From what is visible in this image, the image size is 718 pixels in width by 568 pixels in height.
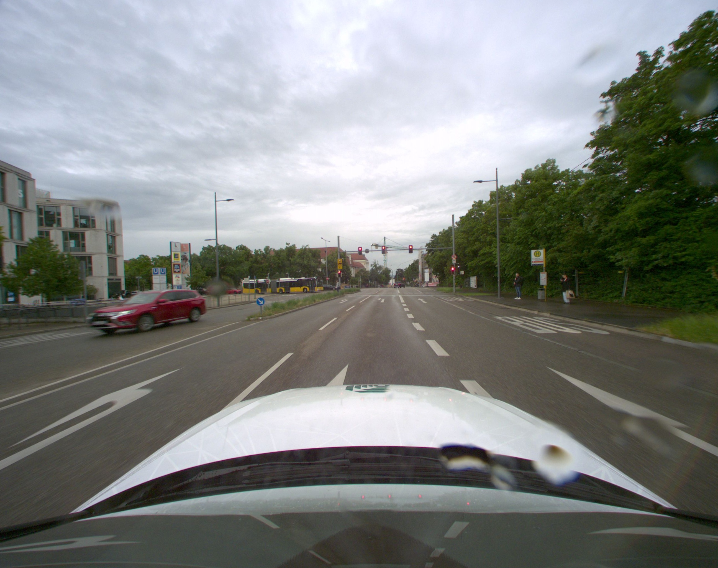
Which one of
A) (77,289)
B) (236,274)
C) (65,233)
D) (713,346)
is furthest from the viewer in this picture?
(236,274)

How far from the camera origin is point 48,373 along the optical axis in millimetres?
5482

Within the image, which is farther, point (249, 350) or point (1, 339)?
point (1, 339)

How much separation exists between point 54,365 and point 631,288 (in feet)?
72.6

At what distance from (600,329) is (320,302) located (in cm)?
1671

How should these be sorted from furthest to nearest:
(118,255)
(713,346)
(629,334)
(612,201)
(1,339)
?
(118,255) > (612,201) > (1,339) > (629,334) > (713,346)

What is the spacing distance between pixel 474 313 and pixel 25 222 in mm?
50892

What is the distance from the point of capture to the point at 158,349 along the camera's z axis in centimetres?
706

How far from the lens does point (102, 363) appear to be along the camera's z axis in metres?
6.00

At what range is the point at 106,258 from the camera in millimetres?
47097

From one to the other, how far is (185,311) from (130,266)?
86247 mm

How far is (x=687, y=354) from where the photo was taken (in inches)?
219

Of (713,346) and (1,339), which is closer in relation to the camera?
(713,346)

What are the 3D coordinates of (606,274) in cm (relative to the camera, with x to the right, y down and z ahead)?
(1415, -46, 1565)

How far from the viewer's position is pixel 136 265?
76.7 m

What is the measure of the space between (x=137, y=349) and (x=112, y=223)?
59.9 m

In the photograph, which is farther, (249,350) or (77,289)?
(77,289)

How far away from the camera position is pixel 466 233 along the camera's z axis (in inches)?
1421

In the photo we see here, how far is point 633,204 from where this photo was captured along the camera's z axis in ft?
40.7

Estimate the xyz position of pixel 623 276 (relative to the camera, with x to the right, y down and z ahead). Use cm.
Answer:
(1438, -33, 1491)

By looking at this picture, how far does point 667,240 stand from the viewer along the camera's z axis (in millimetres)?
11528

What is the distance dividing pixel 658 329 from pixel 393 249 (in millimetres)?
29026

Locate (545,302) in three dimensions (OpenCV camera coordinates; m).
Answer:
(10.69, 1.19, 15.78)
